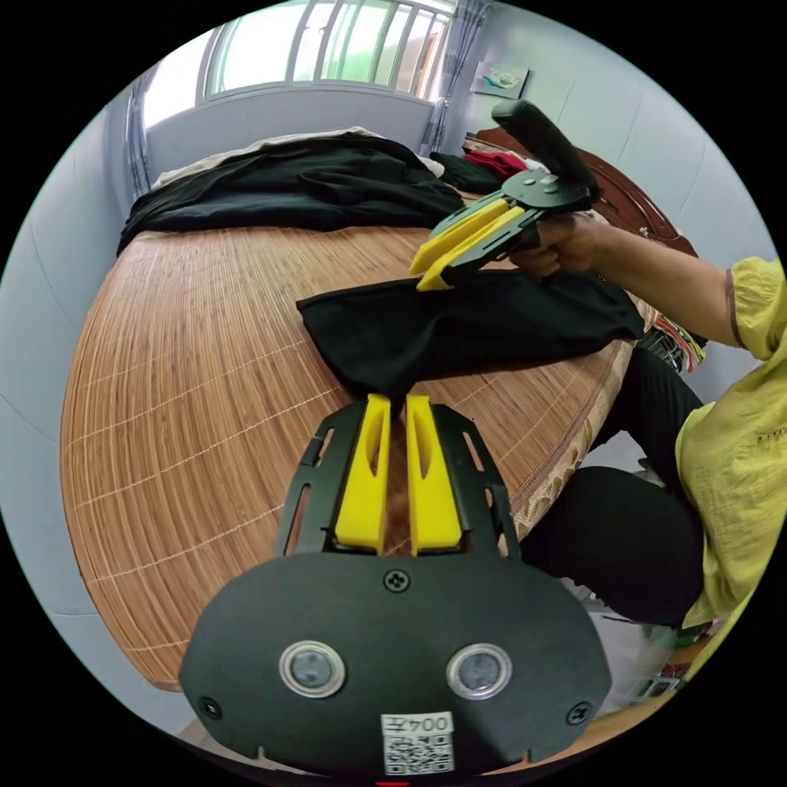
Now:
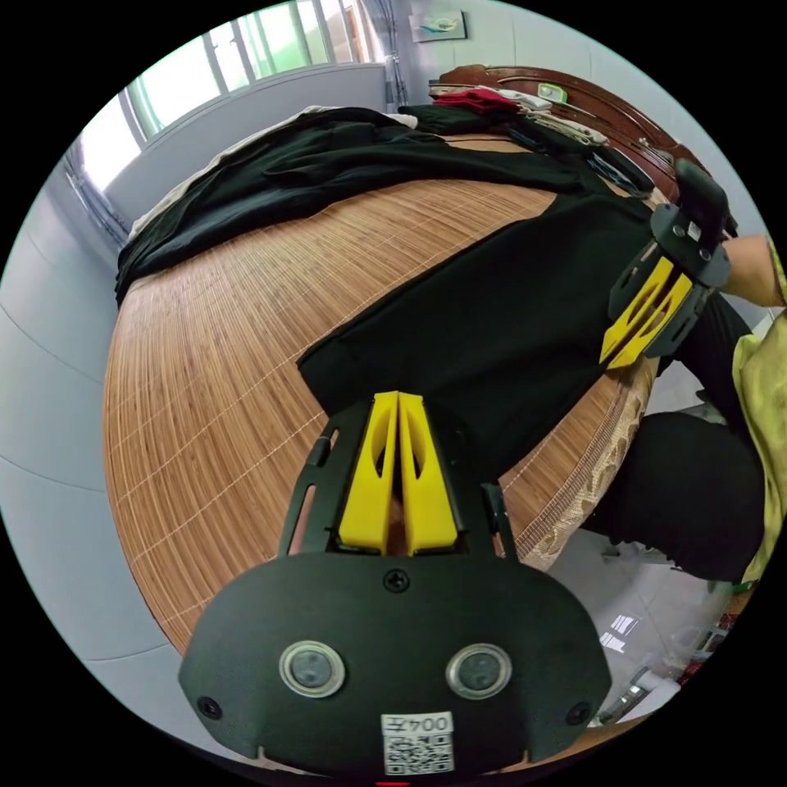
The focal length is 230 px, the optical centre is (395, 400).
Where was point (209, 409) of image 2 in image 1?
[192, 376]
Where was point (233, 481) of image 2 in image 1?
[202, 450]
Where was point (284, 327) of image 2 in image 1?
[283, 321]
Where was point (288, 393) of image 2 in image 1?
[275, 382]
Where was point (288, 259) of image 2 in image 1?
[299, 264]
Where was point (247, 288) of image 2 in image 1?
[255, 278]
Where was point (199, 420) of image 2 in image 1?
[179, 385]
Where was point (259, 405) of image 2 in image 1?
[245, 385]
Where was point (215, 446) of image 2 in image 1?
[190, 413]
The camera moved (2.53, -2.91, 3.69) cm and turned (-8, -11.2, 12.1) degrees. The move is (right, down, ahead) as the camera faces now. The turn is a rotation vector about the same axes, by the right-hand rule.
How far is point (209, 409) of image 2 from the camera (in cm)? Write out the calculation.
Match in image 1: (192, 376)
Lens distortion: too large to triangulate
Estimated depth ≈ 27.2 cm
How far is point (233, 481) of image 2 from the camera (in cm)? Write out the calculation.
Match in image 1: (202, 450)
Lens distortion: too large to triangulate
Estimated depth ≈ 23.2 cm
